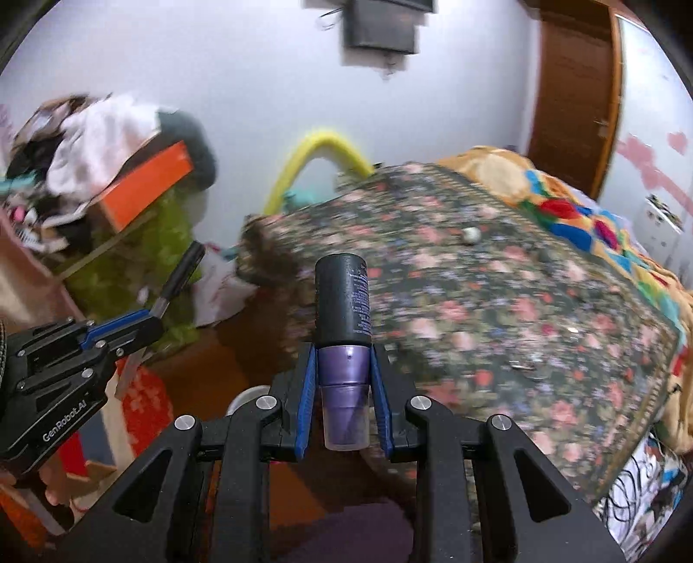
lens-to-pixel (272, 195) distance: 46 in.
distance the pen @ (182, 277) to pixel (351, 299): 5 in.
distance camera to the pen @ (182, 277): 7 in.
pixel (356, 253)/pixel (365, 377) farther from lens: Pixel (356, 253).
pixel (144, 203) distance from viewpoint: 18 in.
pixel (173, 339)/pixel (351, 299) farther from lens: Pixel (173, 339).
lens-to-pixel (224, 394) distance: 31 in.
